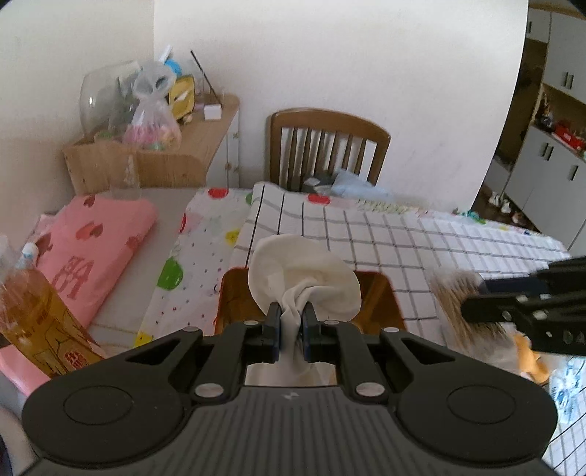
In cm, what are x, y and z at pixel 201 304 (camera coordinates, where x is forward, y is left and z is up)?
(31.8, 10.9, -7.4)

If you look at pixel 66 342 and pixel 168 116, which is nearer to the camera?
pixel 66 342

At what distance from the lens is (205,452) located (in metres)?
0.039

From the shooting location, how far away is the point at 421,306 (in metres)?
0.344

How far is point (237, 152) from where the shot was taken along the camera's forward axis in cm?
105.2

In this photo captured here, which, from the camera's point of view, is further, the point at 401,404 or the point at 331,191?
the point at 331,191

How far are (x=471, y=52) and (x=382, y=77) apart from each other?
472 millimetres

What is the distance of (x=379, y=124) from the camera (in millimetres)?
1041

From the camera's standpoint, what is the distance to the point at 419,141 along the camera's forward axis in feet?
3.571

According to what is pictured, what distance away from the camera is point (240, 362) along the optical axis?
0.253ft

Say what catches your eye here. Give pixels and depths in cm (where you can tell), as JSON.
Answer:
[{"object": "bottle", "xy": [33, 319]}, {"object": "checked table", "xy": [421, 238], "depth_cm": 45.7}]

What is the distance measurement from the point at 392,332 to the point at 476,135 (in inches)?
55.65

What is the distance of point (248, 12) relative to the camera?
0.724 metres

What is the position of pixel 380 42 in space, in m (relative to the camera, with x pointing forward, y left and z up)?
(0.805, -0.347, 0.777)

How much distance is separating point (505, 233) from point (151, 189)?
2.630 ft

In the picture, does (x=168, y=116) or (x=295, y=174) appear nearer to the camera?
(x=168, y=116)

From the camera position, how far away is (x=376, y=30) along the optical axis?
2.537 feet

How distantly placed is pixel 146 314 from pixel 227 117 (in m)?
0.706
